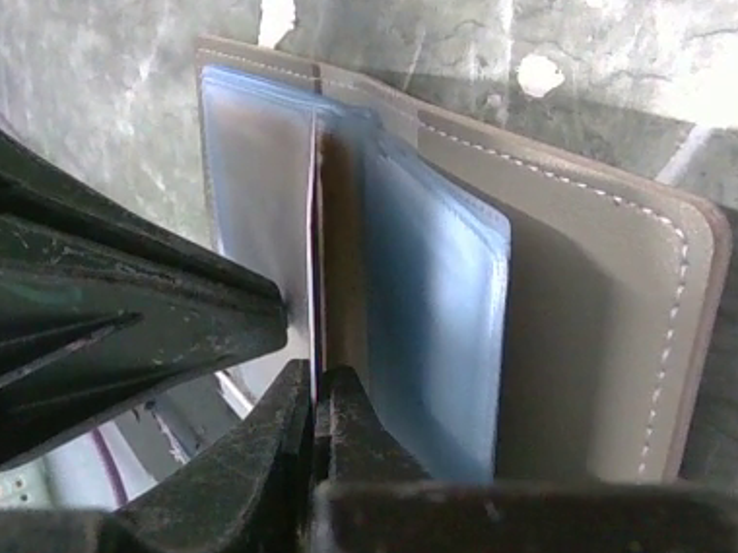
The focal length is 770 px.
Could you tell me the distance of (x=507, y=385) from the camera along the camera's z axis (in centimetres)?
13.2

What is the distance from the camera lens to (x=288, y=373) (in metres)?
0.14

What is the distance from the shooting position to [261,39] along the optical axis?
0.602 feet

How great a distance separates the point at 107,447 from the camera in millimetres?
459

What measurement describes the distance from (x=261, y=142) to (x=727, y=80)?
10.8 centimetres

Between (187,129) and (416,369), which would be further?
(187,129)

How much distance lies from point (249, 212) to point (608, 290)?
0.347ft

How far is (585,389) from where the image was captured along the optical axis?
0.12 metres

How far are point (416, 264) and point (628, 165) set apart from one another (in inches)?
1.70

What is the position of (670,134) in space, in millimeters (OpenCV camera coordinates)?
(40, -19, 102)

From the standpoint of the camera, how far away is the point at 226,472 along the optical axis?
9.1cm

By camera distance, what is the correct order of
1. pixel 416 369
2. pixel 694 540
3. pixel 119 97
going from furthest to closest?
1. pixel 119 97
2. pixel 416 369
3. pixel 694 540

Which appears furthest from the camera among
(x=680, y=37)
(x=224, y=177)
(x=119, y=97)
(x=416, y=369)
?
(x=119, y=97)

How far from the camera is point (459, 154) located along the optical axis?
12.8 cm

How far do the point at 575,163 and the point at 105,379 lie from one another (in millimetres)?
117

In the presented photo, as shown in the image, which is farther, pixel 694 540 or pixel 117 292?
pixel 117 292

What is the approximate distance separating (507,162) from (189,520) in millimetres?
72

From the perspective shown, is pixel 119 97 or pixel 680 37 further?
pixel 119 97

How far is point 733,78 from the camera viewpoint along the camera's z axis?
0.09 m

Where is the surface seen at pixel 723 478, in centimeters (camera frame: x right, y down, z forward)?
(5.1, 2.9, 11.0)

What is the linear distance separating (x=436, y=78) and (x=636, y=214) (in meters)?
0.05

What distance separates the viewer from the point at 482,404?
0.13m

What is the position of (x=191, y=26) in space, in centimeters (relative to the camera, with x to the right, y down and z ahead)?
(-5.0, -7.0, 21.4)
